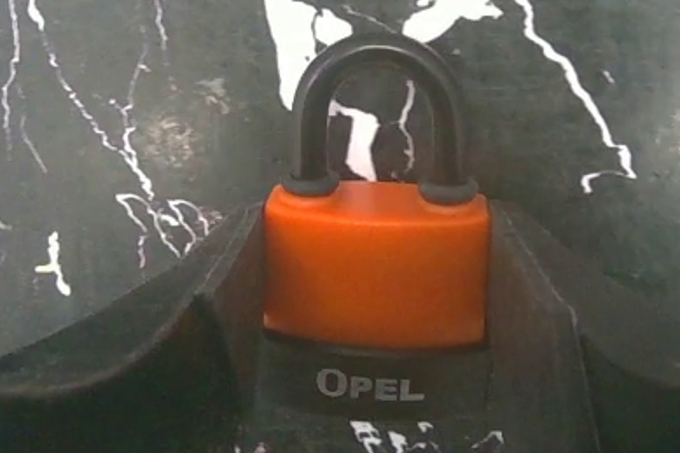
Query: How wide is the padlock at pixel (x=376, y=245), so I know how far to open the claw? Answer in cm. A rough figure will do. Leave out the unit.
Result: 4
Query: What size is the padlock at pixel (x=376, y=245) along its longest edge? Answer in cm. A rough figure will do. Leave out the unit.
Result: 7
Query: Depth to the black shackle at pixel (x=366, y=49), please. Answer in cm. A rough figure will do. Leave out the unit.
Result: 14
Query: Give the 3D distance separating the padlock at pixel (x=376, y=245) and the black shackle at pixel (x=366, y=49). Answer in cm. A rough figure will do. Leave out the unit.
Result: 4
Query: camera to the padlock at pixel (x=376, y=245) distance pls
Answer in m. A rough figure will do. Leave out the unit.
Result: 0.13
